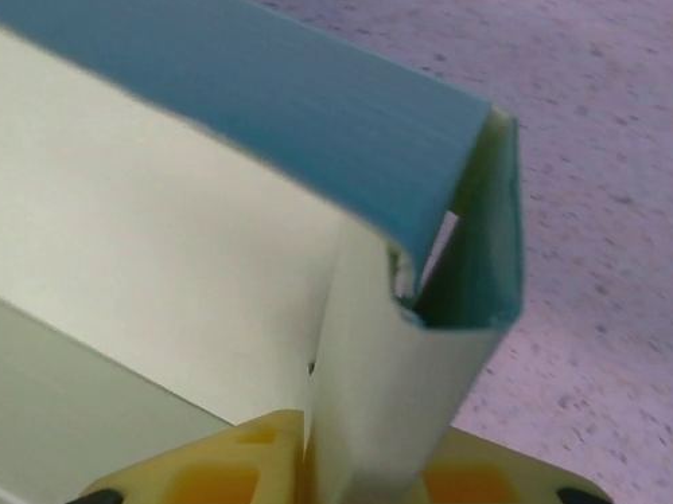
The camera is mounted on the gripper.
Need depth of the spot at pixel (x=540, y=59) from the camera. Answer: 25.2 cm.
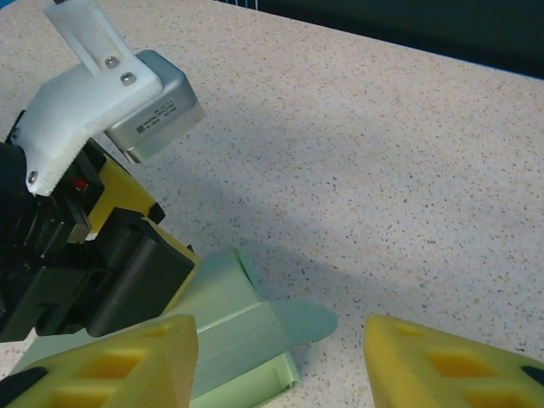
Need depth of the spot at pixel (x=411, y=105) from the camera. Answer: 40.1 cm.
